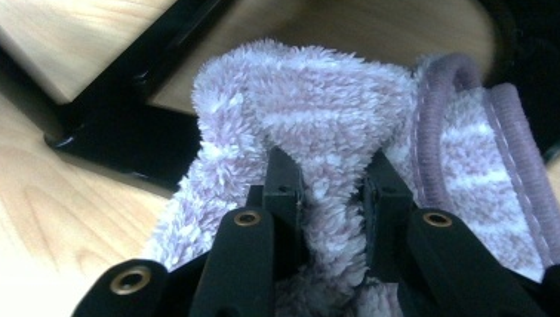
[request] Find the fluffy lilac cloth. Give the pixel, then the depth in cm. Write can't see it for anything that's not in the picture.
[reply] <334, 117>, 9.8 cm
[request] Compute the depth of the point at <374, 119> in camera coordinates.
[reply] About 9.8 cm
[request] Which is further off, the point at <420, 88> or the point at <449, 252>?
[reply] The point at <420, 88>
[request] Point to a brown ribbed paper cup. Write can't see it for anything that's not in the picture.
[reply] can't see it
